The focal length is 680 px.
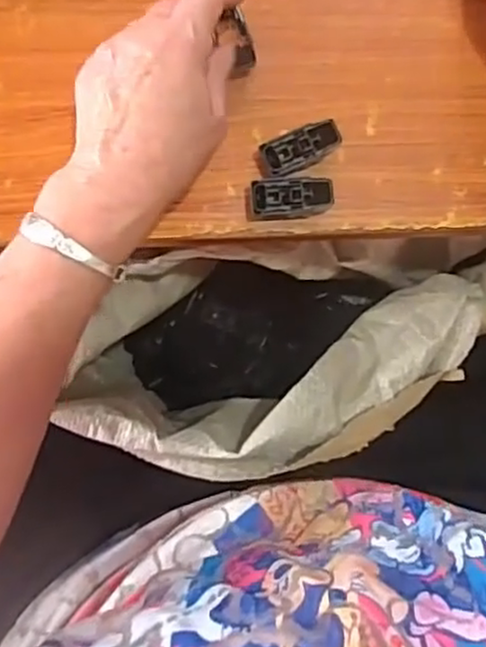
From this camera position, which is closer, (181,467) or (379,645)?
(379,645)

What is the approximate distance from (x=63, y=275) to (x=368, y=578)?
7.62 inches

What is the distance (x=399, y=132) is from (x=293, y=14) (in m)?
0.107

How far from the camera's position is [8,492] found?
0.355 metres

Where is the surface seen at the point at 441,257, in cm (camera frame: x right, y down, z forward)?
(17.7, -6.2, 59.0)

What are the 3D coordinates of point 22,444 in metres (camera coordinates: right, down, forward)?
(-0.104, 0.053, 0.353)

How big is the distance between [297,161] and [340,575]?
0.224 metres

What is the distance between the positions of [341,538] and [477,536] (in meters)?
0.078

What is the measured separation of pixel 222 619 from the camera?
0.312 m

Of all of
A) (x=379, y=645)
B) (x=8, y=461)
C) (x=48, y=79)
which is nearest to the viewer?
(x=379, y=645)

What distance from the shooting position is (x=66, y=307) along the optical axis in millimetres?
335

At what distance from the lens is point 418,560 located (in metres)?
0.347

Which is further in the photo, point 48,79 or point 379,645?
point 48,79

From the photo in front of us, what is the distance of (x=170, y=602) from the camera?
344 mm

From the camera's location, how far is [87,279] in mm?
335

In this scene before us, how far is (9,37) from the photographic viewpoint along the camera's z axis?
1.353 feet

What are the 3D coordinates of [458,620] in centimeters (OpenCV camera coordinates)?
(9.0, 11.8, 30.1)

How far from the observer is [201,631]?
1.016ft

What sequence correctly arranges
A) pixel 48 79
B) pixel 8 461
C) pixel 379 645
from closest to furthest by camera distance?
1. pixel 379 645
2. pixel 8 461
3. pixel 48 79

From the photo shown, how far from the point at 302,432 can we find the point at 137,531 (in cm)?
13.2

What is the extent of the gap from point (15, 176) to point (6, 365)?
146 mm

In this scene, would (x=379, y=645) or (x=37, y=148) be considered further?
(x=37, y=148)

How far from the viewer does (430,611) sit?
0.307m
